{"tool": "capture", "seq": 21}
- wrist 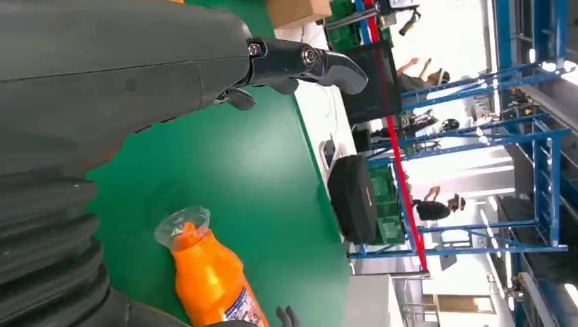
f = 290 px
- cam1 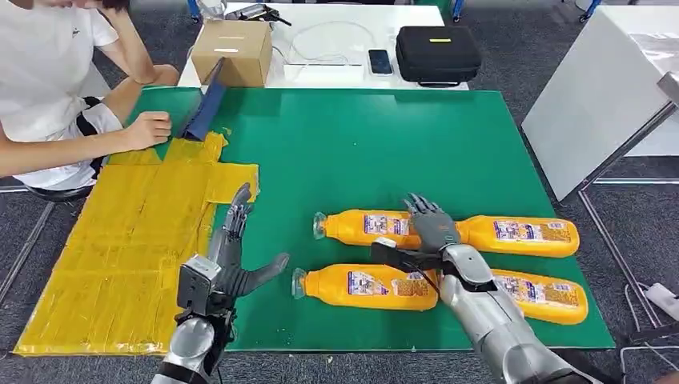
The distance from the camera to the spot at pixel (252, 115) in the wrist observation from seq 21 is 574 millimetres.
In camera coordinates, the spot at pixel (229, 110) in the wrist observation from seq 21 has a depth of 506 millimetres.
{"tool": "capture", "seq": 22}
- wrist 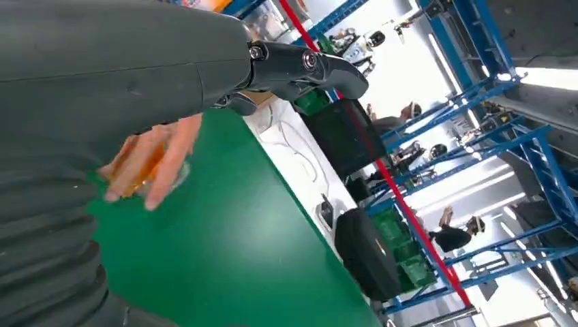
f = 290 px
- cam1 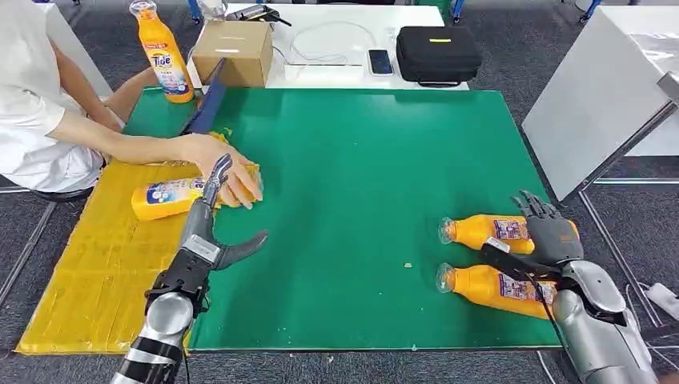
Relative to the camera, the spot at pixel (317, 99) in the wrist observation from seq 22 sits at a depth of 2462 millimetres.
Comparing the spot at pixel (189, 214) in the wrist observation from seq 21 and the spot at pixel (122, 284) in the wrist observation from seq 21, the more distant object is the spot at pixel (189, 214) in the wrist observation from seq 21.
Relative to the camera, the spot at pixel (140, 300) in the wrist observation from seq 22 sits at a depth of 318 millimetres.
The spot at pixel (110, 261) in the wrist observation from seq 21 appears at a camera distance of 280 millimetres.
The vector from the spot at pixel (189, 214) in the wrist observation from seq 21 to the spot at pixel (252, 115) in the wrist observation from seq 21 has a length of 278 millimetres.
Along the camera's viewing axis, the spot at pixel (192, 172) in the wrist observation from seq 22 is 500 millimetres out.
